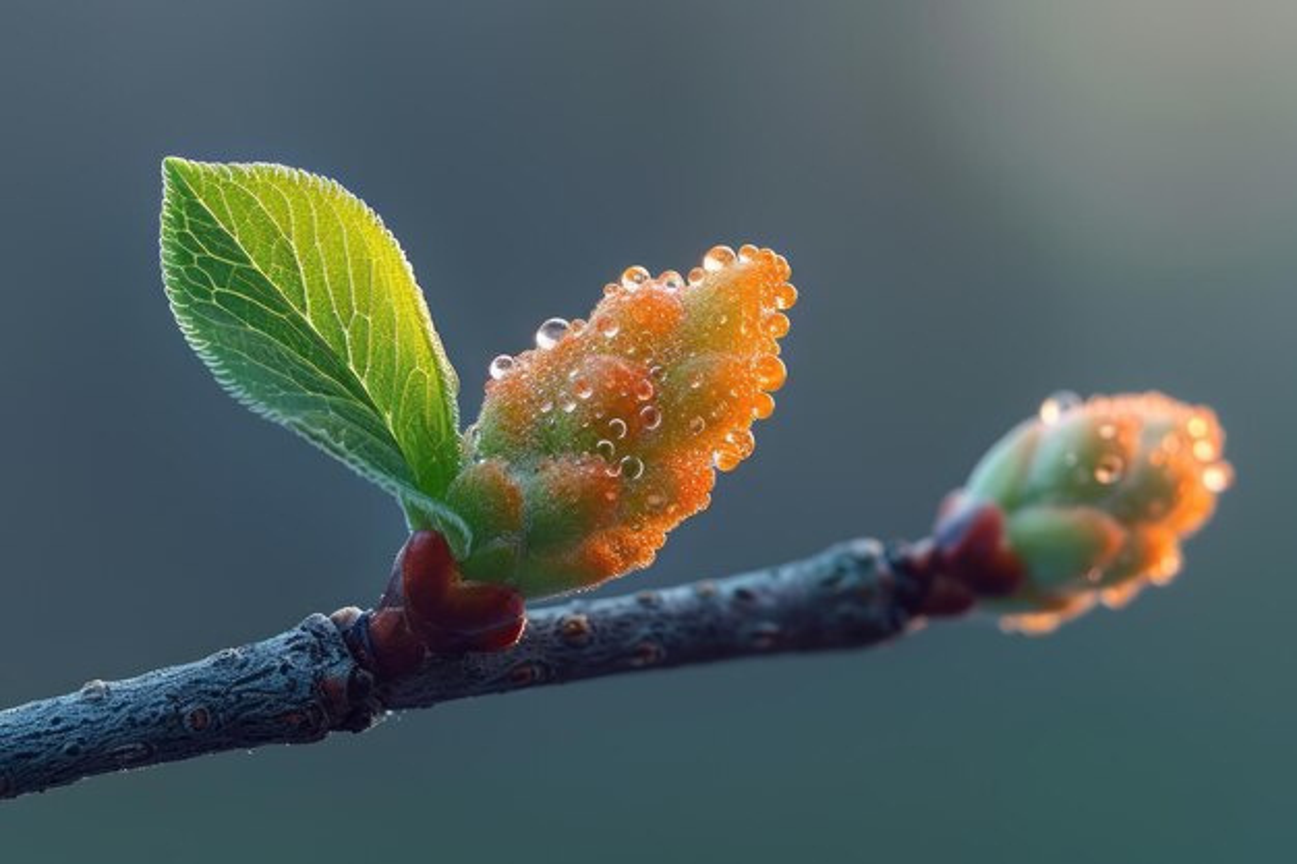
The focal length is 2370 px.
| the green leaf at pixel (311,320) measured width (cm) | 0.8 |
